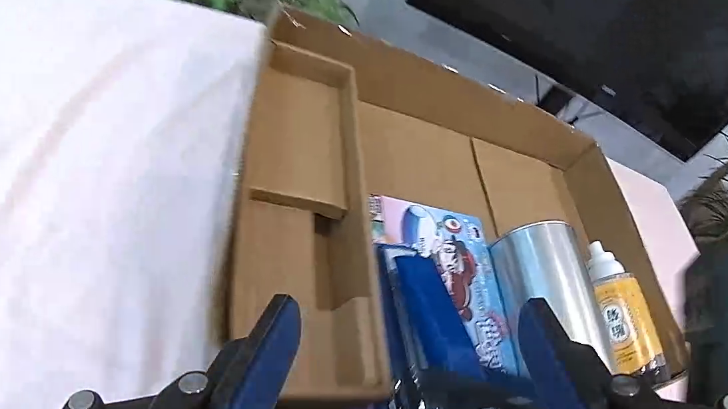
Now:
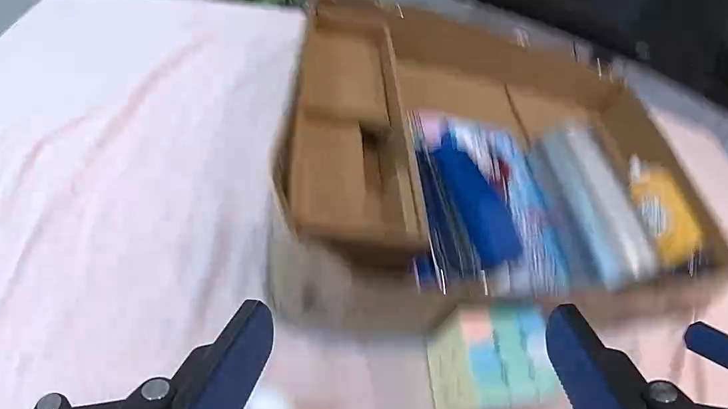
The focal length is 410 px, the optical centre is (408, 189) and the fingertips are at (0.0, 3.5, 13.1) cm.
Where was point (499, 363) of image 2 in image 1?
out of view
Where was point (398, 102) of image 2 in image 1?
[359, 181]
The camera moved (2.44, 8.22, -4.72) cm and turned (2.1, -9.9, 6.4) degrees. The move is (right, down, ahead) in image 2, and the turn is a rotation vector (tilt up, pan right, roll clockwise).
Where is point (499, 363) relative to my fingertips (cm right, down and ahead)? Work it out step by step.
Match in image 1: out of view, so can't triangulate
Depth ≈ 21.6 cm
Right of the camera ≈ 5.2 cm
Down from the camera ≈ 9.9 cm
From the fingertips = (right, down, depth) − fingertips = (5.2, 9.9, 21.6) − (0.0, 3.5, 13.1) = (5.2, 6.4, 8.5) cm
If I closed now, would that point be between the fingertips? no
